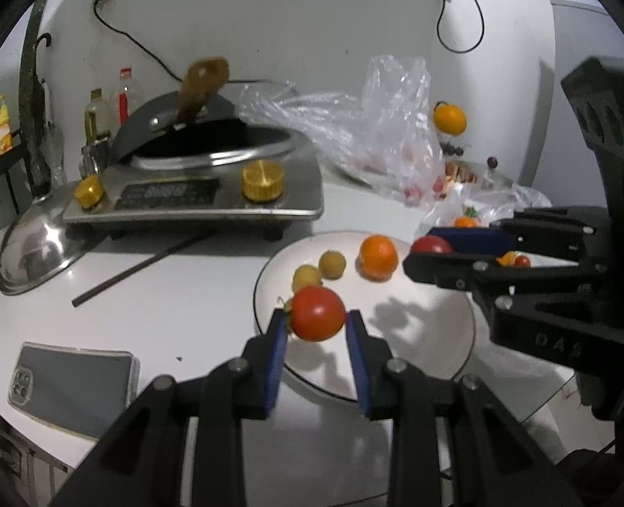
### Can you estimate how far the white plate seen at 424,343 is from the red tomato seen at 317,314? Report lengths in cm. Digits only.
11.9

### distance the point at 209,352 and the point at 526,288
Report lengths in cm. Digits only.
19.6

### Now find how far the point at 254,209 is from the point at 233,86. Report lengths in cm. Digits only.
49.8

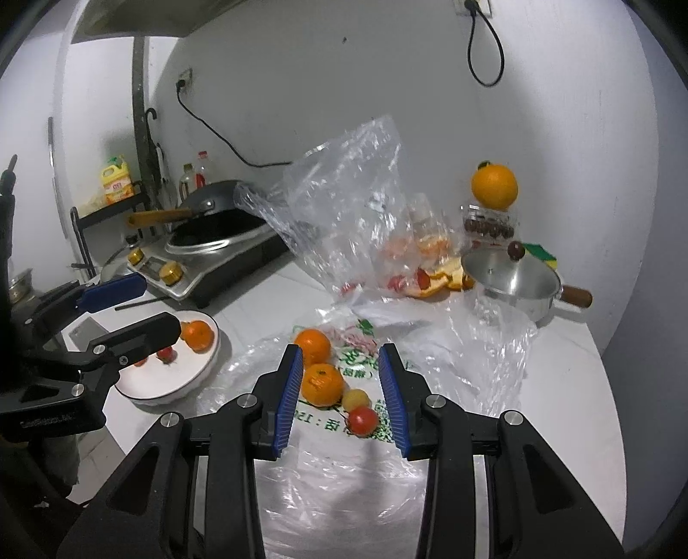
### Can you estimate how far the steel pot seen at 512,283 is from the white plate seen at 181,387? Report lengths in cm. Digits only.
45.6

### distance the small yellow fruit seen at 356,399 and the large orange seen at 495,185
Report lengths in cm. Digits only.
42.8

### Now find how far the flattened printed plastic bag seen at 337,473 is from the point at 545,387. Report lengths in cm. Digits only.
25.2

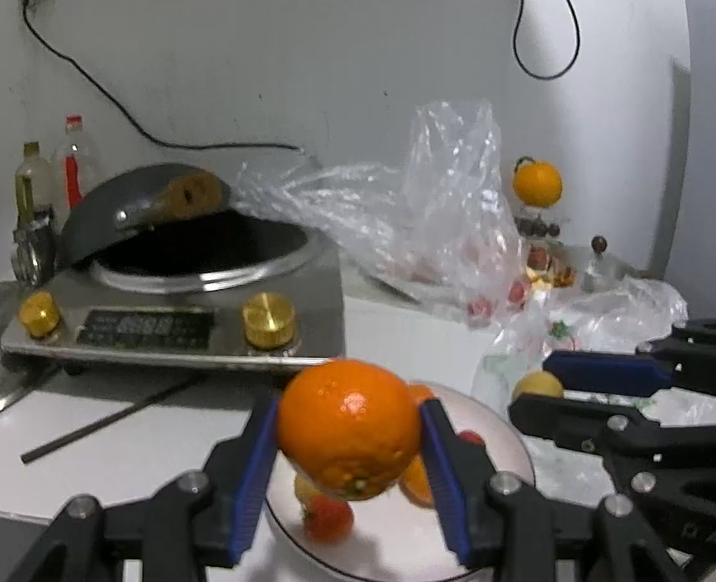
### Can you estimate how far the orange seen at 348,428 is from the cooker knobs seen at 268,309? Report lengths in cm. Digits only.
18.9

### distance the point at 245,14 and the point at 428,326
Report lengths in cm. Digits only.
61.9

### Now find how far the point at 175,489 is from the point at 402,135. Report lengths in cm. Digits only.
71.9

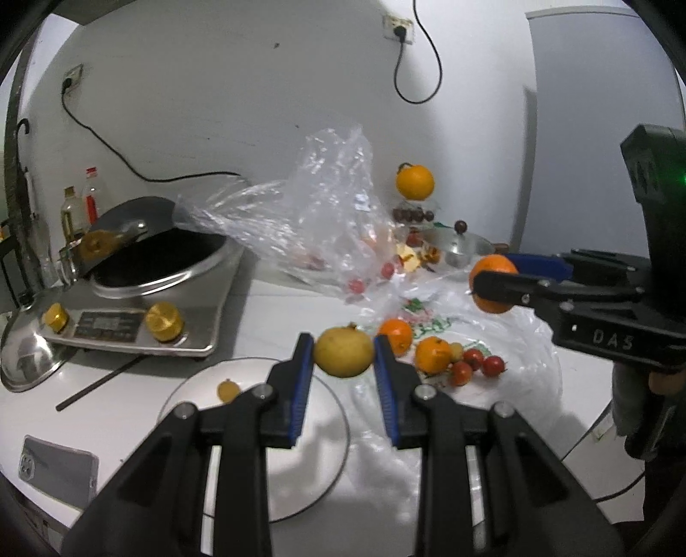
### Can you estimate how far the wok seen at 159,274 is from the white plate seen at 309,450? Report lengths in cm. Digits only.
28.7

### distance the small yellow fruit seen at 227,390 and the yellow round fruit seen at 343,351
Report lengths in cm. Digits only.
18.2

### Now find how far the point at 379,353 is from the point at 159,400. Report lengths in cm. Digits only.
27.5

